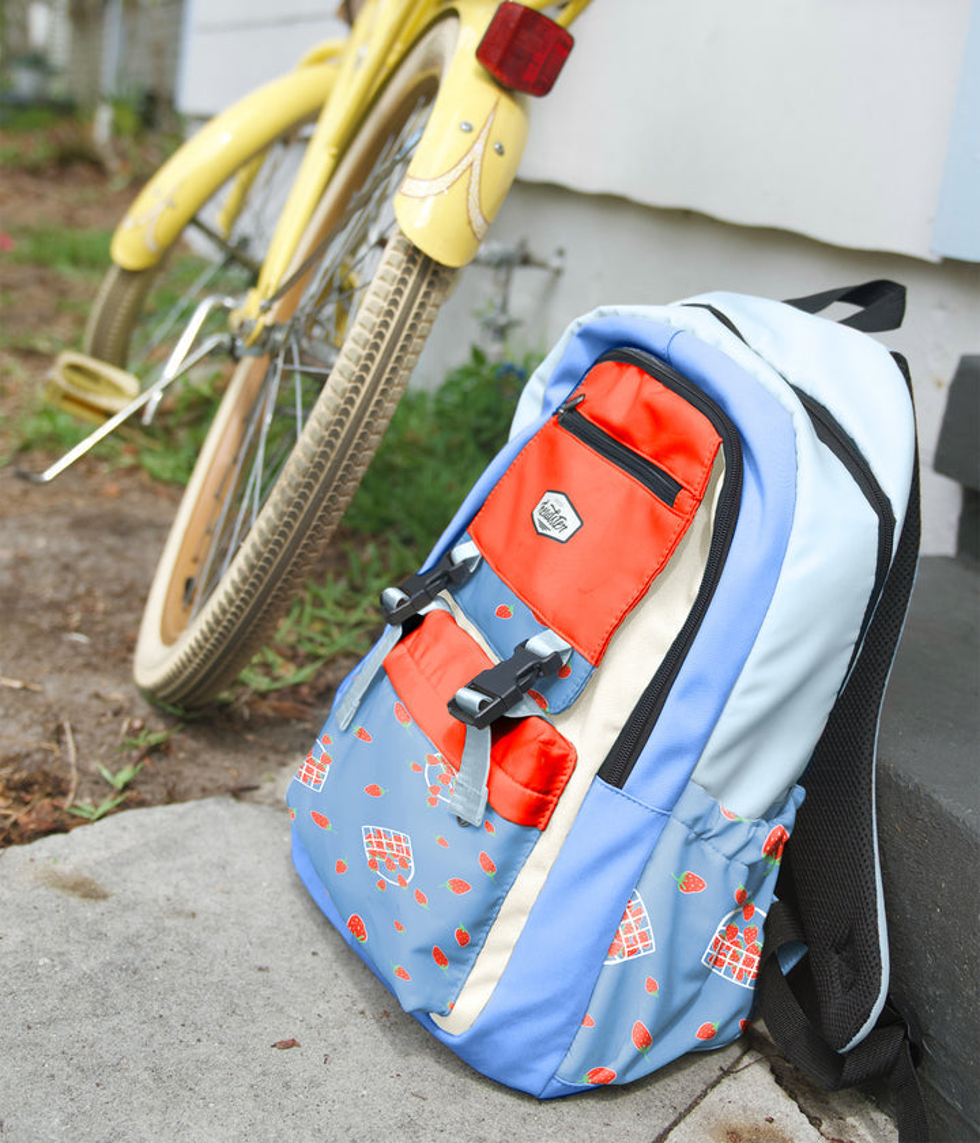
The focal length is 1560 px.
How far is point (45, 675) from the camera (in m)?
1.155
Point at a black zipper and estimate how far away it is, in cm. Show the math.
Position in the image: (711, 574)
Opposite edges: (621, 783), (707, 395)
Apparent size = √((707 − 621)² + (783 − 395)²) = 397 px
Real size ≈ 21.1 cm
Distance = focal length × real size / apparent size = 1560 × 21.1 / 397 = 82.9 cm
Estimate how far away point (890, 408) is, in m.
0.847
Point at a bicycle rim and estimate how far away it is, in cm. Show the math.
Position in the image: (298, 408)
Opposite edges: (178, 697), (451, 27)
Apparent size = √((451 − 178)² + (697 − 27)²) = 723 px
Real size ≈ 52.7 cm
Distance = focal length × real size / apparent size = 1560 × 52.7 / 723 = 113.7 cm
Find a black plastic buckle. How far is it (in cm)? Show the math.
Position in the image: (502, 686)
Opposite edges: (453, 717), (560, 651)
Apparent size = √((560 − 453)² + (717 − 651)²) = 126 px
Real size ≈ 6.7 cm
Distance = focal length × real size / apparent size = 1560 × 6.7 / 126 = 83.0 cm
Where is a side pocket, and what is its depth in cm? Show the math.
Position in the image: (685, 943)
Opposite edges: (611, 1082), (794, 788)
Apparent size = √((794 − 611)² + (1082 − 788)²) = 346 px
Real size ≈ 18.3 cm
Distance = focal length × real size / apparent size = 1560 × 18.3 / 346 = 82.5 cm
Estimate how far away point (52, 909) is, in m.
0.909
